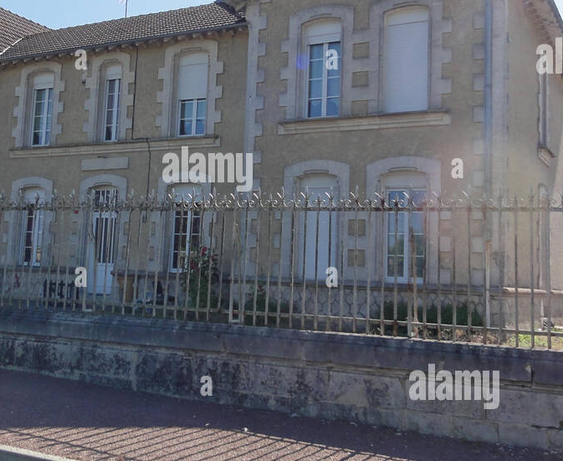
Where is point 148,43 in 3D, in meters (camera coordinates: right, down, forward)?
(-3.17, -4.45, 15.85)

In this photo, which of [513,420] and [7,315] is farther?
[7,315]

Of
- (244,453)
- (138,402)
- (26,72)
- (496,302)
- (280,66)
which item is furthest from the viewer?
(26,72)

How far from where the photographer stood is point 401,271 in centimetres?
1188

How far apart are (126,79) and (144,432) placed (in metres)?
11.6

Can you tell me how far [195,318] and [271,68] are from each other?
6904mm

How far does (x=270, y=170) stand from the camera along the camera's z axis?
1324cm

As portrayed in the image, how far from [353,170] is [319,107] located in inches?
60.2

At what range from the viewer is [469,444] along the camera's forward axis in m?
6.59

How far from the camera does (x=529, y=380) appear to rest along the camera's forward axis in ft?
21.3

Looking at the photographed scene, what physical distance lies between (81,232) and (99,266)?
6.97 metres

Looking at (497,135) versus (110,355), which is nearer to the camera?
(110,355)

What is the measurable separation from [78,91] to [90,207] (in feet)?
30.3

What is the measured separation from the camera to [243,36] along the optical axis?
583 inches

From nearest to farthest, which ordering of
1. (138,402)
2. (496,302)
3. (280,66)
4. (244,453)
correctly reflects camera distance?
(244,453) < (138,402) < (496,302) < (280,66)

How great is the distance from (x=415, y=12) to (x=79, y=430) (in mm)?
9573

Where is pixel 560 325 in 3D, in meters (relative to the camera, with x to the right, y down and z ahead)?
(4.44, 1.50, 11.56)

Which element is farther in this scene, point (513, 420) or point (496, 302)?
point (496, 302)

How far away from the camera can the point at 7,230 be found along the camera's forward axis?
52.7ft

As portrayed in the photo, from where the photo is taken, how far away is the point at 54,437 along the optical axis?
6.08 meters

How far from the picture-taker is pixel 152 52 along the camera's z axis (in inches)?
626

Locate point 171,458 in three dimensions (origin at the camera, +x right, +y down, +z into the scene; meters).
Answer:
(-0.92, 1.90, 5.70)

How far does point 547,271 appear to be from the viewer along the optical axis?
6261mm
